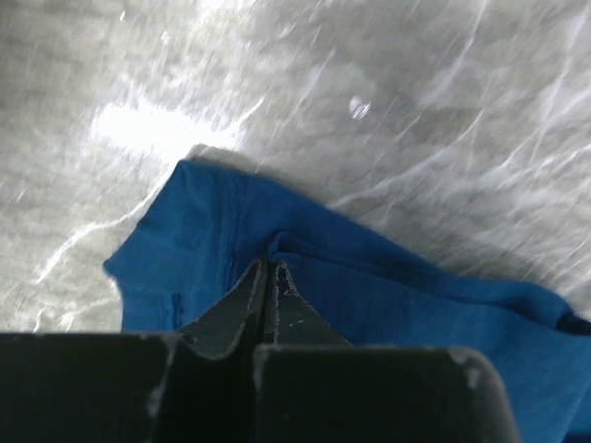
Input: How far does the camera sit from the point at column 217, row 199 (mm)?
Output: 149mm
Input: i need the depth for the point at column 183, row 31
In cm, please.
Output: 12.9cm
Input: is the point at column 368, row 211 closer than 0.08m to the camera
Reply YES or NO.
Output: NO
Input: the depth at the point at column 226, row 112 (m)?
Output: 0.141m
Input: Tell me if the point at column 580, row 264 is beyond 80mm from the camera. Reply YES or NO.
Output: YES
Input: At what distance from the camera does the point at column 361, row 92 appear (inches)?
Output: 5.4in
